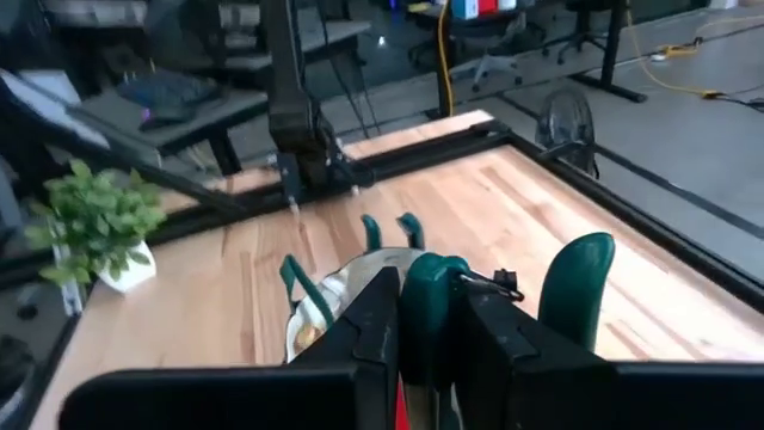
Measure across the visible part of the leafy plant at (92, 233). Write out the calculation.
Actual span: about 14.8 cm
Edge pixels: (82, 286), (106, 169)
Span in the image = sqrt((106 - 82)^2 + (286 - 169)^2) = 119 px
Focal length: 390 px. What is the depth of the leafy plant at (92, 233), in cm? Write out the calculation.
Depth = focal length * actual span / span in the image = 390 * 14.8 / 119 = 48.5 cm
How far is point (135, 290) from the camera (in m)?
0.54
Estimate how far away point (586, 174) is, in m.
0.59
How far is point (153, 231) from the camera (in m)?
0.62
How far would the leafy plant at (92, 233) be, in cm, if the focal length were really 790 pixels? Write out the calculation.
Depth = focal length * actual span / span in the image = 790 * 14.8 / 119 = 98.3 cm
